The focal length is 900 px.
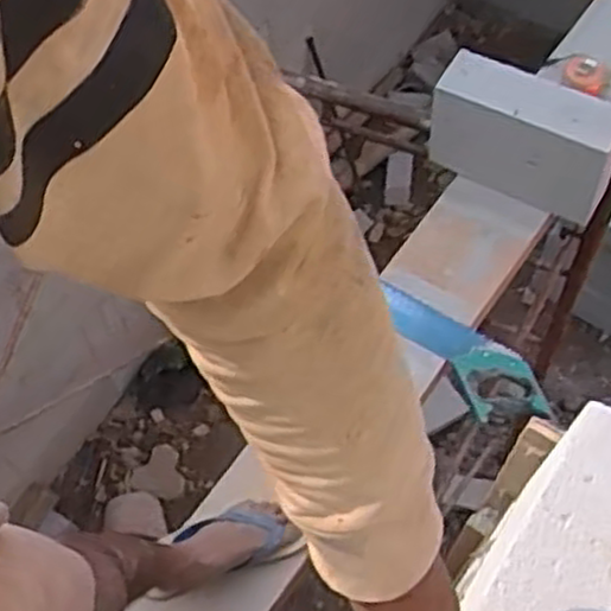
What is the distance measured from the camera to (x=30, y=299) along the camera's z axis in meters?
2.232

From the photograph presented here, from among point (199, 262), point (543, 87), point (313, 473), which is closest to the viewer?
point (199, 262)

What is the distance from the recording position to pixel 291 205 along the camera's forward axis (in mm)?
283

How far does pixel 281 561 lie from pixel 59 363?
1409 mm

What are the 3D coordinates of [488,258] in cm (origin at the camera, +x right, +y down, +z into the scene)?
(29.9, -7.8, 147.9)

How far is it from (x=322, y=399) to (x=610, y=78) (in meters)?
1.422

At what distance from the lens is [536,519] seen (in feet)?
1.854

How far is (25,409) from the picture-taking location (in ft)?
8.381

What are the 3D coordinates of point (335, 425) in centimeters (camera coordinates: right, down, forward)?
(1.2, 4.7, 35.5)

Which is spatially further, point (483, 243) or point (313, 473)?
point (483, 243)

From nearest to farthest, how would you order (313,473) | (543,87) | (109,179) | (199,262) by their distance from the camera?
(109,179) → (199,262) → (313,473) → (543,87)

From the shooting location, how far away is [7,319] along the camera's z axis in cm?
221.7

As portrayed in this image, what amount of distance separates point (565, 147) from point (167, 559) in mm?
843

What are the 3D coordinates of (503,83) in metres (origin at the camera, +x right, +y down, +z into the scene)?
(0.306, -0.343, 1.397)

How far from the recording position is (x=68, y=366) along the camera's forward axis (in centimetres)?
251.1

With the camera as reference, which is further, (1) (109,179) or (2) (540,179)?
(2) (540,179)

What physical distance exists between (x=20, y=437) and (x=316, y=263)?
2432 millimetres

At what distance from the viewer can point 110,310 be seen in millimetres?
2420

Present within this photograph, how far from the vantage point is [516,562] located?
0.552 m

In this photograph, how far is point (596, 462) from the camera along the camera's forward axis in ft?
1.903

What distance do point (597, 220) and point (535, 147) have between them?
38.2 centimetres

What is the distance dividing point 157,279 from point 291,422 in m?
0.113

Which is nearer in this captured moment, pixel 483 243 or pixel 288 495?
pixel 288 495
